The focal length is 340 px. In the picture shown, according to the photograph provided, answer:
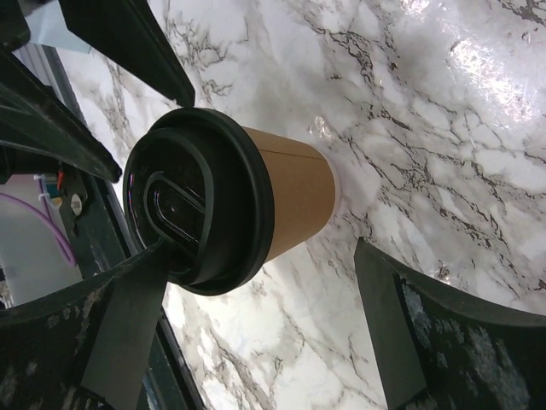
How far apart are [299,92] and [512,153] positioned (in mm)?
131

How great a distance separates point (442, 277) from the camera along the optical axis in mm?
184

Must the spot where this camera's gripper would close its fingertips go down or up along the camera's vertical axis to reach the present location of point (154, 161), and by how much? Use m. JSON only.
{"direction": "up", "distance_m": 0.041}

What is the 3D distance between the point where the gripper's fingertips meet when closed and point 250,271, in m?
0.01

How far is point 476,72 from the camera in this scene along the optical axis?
0.16 m

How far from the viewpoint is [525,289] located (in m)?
0.16

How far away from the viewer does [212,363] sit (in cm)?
31.9

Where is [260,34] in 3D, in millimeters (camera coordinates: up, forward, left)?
(125, 243, 11)

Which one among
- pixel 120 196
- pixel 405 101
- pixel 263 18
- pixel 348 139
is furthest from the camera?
pixel 120 196

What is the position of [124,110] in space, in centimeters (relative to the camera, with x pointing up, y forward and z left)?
(10.6, 36.8, 16.6)

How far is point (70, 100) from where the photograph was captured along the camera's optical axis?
45.3 centimetres

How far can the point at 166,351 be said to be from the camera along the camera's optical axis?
0.37 m

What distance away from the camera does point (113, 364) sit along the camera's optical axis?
0.10m

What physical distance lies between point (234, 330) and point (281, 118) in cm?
18.6

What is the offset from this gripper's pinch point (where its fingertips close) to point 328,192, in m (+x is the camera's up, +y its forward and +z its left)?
(0.028, 0.054, -0.038)

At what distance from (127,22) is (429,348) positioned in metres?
0.16

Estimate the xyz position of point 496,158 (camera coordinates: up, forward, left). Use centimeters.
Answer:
(2.4, 16.3, -10.9)

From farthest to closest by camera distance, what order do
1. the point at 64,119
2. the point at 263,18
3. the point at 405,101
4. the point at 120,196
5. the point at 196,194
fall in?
the point at 120,196 → the point at 263,18 → the point at 405,101 → the point at 196,194 → the point at 64,119

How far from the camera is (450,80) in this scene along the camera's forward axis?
172 millimetres

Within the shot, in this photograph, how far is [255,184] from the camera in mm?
136

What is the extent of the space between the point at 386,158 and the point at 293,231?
0.244 ft

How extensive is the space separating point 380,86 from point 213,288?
14.6 cm

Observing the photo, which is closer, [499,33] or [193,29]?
[499,33]

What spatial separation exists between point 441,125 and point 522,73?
40 millimetres

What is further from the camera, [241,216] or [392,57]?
[392,57]

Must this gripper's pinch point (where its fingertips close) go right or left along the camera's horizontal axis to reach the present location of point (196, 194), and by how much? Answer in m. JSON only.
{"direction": "left", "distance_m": 0.029}

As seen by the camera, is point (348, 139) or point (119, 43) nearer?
point (119, 43)
